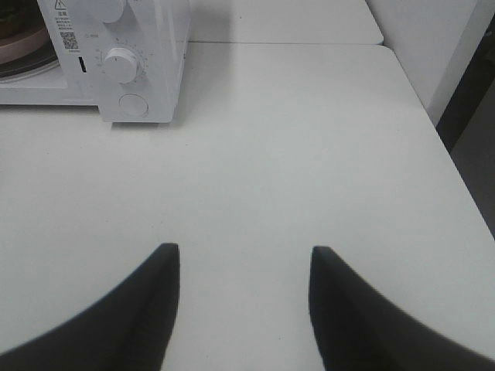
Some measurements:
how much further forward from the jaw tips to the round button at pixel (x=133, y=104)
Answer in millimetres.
383mm from the fingertips.
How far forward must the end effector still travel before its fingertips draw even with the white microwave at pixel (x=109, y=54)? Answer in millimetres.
345mm from the fingertips.
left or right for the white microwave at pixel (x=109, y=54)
Easy: left.
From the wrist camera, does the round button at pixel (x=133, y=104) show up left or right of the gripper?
Easy: left.
